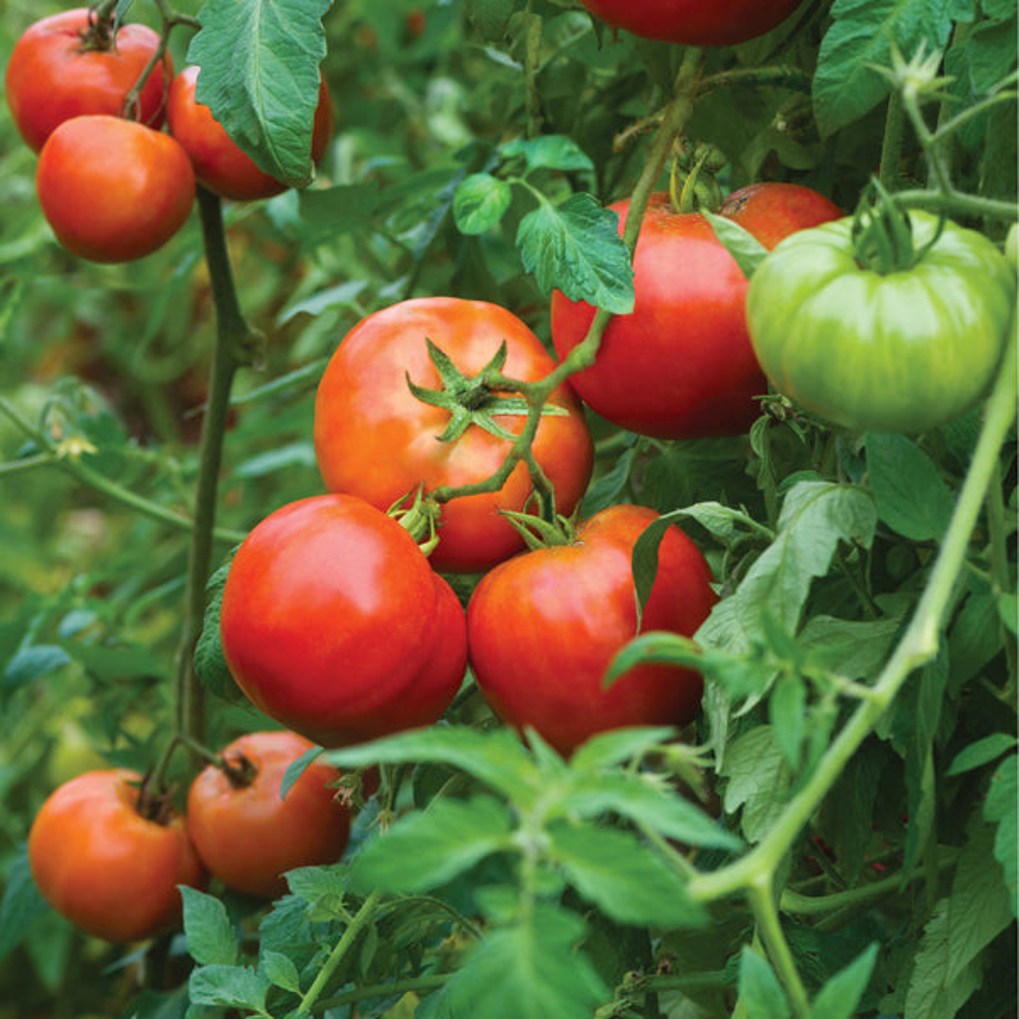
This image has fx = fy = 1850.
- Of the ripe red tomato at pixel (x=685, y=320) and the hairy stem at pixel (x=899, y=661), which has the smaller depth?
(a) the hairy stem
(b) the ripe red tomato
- a
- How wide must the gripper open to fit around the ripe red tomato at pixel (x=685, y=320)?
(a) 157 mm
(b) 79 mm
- b
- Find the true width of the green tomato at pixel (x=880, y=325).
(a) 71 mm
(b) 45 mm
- a
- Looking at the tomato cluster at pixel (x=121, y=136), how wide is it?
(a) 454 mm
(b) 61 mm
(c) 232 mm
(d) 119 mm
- d
